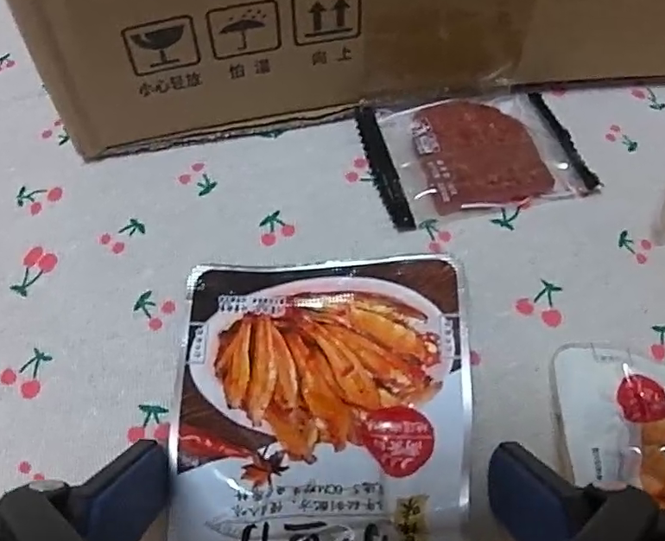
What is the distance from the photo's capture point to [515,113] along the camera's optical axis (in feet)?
0.720

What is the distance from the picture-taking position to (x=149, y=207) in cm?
19.9

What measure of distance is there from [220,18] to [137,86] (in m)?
0.034

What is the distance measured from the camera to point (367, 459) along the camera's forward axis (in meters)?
0.157

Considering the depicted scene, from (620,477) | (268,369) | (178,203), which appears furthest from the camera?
(178,203)

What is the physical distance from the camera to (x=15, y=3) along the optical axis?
0.481ft

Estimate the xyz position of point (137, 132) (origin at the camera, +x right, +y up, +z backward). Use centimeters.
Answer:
(-6.4, 4.6, -20.2)

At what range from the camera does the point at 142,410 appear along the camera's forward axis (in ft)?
0.542

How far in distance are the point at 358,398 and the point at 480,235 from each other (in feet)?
0.215

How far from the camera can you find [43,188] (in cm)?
20.3

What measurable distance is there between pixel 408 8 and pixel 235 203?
0.264ft

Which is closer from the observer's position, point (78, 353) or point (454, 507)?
point (454, 507)

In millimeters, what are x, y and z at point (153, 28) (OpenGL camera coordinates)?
(-50, 68, -167)

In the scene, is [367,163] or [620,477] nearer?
[620,477]

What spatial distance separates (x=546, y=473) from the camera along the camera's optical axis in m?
0.118

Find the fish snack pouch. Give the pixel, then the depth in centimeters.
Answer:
(326, 403), 16.5 centimeters

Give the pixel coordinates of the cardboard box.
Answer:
[390,5]

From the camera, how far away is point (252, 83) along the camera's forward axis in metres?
0.195

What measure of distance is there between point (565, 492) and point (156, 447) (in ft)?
0.289
